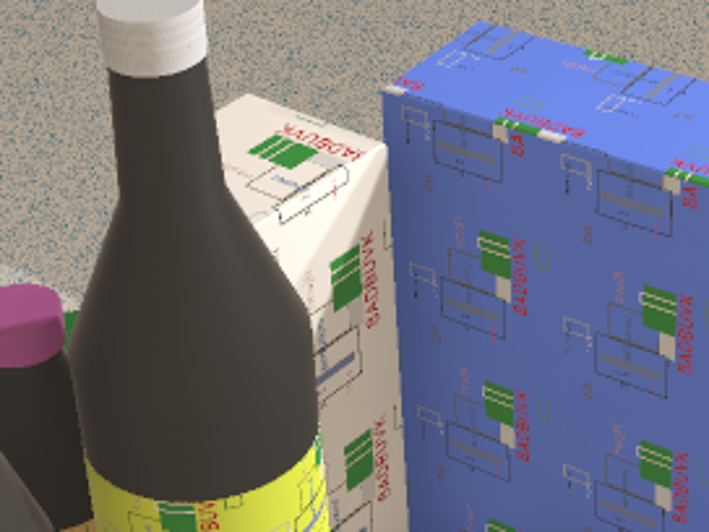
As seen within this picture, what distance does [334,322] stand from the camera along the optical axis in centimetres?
72.6

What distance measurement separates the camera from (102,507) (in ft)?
2.14

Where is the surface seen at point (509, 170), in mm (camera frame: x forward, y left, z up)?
(705, -53, 32)

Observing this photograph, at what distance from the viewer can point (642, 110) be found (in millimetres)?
699

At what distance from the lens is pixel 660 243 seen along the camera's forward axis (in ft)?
2.23

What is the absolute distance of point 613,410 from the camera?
0.73 m

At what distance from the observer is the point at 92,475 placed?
650mm

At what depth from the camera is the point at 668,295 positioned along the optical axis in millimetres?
688

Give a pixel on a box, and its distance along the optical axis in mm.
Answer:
(632, 340), 708 mm

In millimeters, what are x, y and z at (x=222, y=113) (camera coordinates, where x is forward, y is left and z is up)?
(739, 47, 55)

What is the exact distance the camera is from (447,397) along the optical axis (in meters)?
0.78
